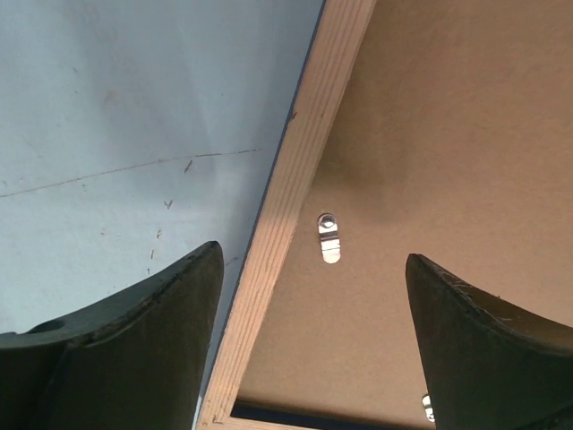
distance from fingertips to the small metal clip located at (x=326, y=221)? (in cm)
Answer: Estimated at 2.7 cm.
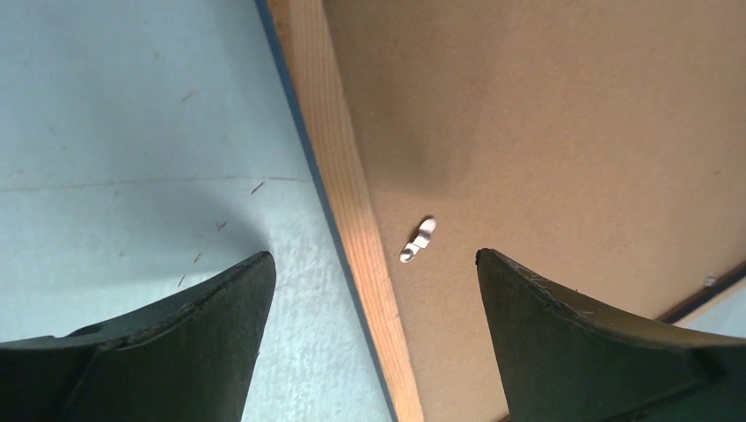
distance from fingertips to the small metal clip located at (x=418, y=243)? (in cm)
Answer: Estimated at 3.6 cm.
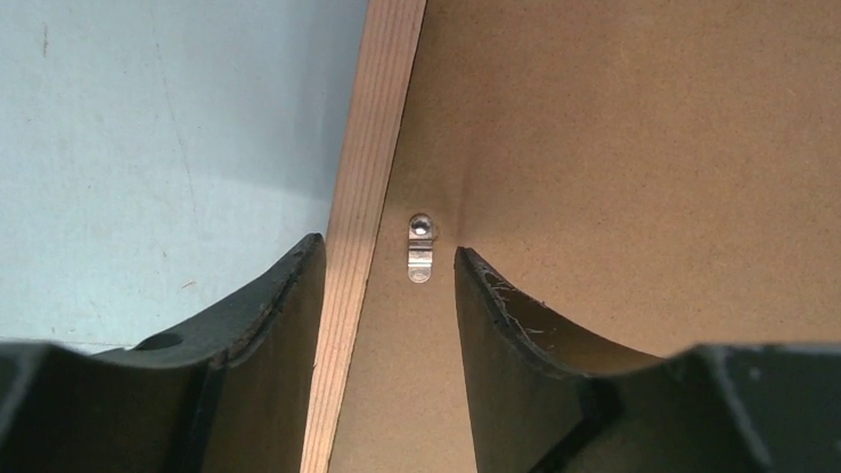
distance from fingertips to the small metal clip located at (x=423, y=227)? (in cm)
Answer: Estimated at 1.8 cm.
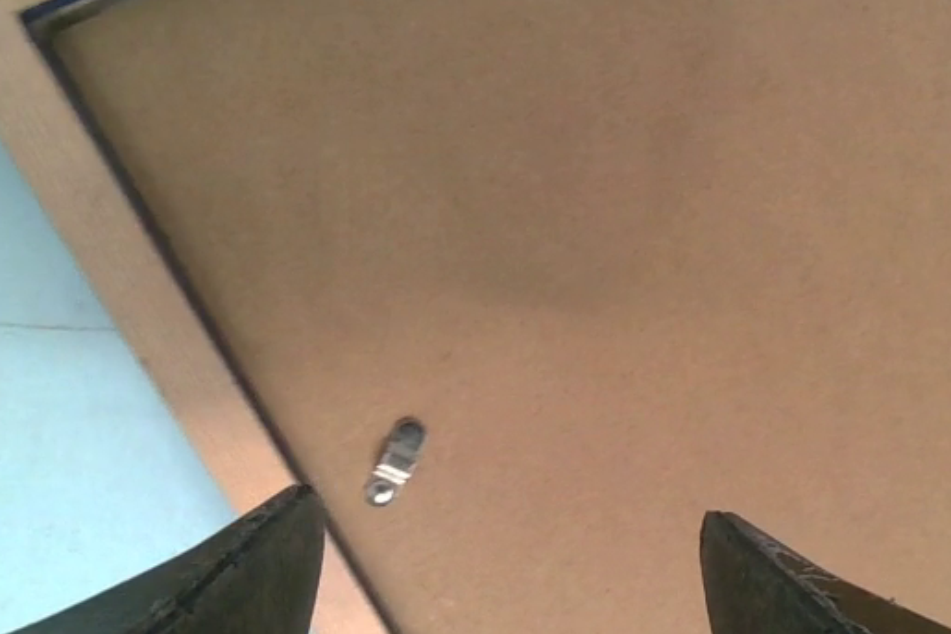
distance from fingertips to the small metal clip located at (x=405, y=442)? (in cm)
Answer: Estimated at 5.9 cm.
